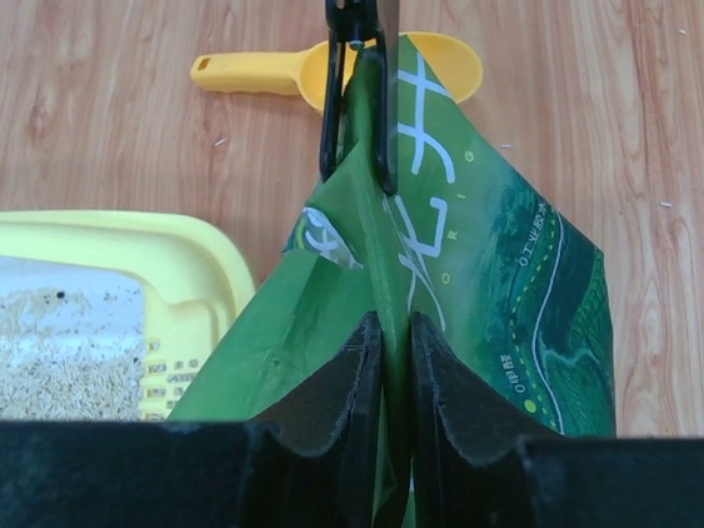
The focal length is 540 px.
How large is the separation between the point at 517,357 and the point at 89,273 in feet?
1.162

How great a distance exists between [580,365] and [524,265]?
0.049 metres

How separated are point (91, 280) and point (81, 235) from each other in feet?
0.468

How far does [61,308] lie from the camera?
43.6 cm

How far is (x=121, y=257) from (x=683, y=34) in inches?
13.49

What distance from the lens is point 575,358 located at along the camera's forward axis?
0.678 feet

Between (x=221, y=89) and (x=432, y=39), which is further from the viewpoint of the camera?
(x=221, y=89)

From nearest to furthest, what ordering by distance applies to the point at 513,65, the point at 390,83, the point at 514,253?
the point at 390,83 < the point at 514,253 < the point at 513,65

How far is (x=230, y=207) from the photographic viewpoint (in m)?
0.401

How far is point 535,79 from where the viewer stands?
1.089 feet

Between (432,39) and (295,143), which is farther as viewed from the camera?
(295,143)

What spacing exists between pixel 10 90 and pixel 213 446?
0.601 metres

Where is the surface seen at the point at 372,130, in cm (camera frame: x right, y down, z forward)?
(0.6, -3.6, 14.7)

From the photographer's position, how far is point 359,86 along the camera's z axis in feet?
0.482

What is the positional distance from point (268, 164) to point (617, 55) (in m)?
0.242

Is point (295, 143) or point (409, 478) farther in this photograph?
point (295, 143)

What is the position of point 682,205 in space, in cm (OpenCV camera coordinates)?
(18.4, -3.2, 28.4)

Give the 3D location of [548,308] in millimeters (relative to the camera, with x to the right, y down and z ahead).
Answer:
(77, 17, 204)

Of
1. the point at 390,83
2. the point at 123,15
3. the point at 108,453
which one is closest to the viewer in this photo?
the point at 108,453

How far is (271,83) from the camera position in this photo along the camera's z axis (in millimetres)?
371

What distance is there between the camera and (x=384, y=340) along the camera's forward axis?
12.9 cm

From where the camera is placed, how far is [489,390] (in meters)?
0.092

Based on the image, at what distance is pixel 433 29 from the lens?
0.368 meters
